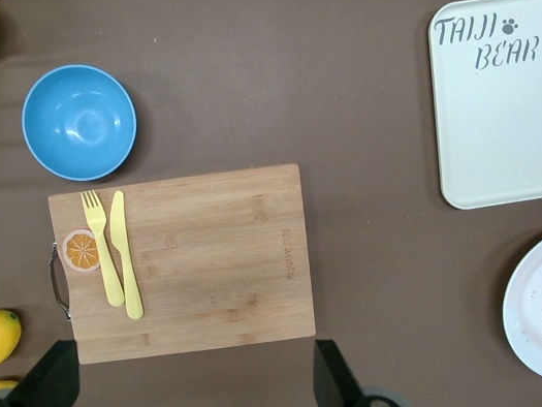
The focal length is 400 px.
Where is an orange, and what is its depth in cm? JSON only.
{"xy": [80, 249], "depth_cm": 52.5}
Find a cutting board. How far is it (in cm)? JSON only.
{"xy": [217, 240], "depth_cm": 52.8}
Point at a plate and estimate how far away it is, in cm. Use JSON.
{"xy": [488, 40], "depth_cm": 50.9}
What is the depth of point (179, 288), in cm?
53.6
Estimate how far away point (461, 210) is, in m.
0.54
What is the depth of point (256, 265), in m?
0.53
